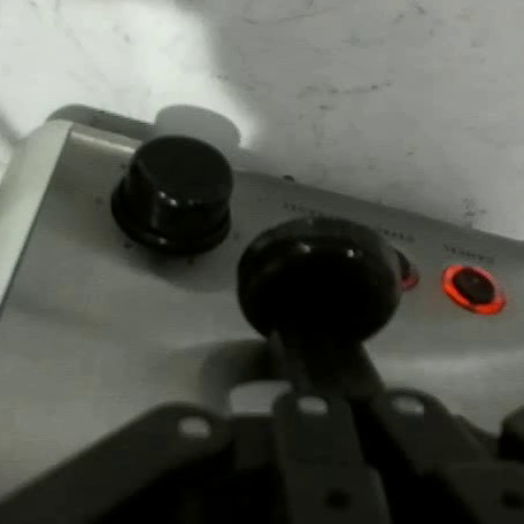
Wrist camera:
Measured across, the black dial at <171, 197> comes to 1.1 inches.
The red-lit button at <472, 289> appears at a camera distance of 8.3 inches.
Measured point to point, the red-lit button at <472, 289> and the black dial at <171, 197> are 3.2 inches apart.
